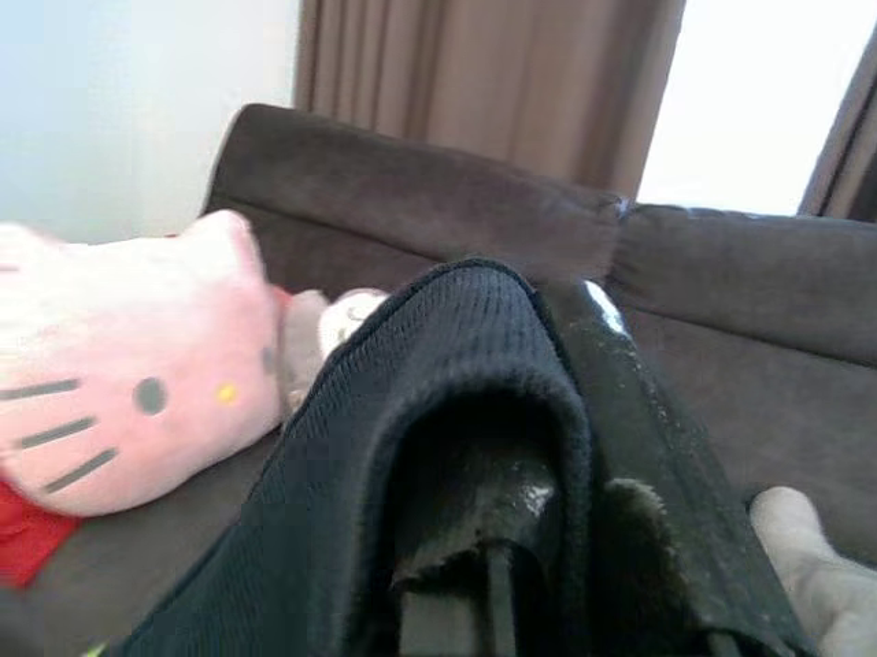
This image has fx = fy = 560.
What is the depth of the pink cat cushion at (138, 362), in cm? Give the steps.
True size ≈ 32.5 cm
Edges: (135, 239), (142, 502)
Apparent size = √((142 − 135)² + (502 − 239)²) = 263 px
Distance = focal length × true size ÷ apparent size = 560 × 32.5 ÷ 263 = 69.2 cm
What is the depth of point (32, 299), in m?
0.584
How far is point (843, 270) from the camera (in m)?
0.849
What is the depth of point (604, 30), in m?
1.076
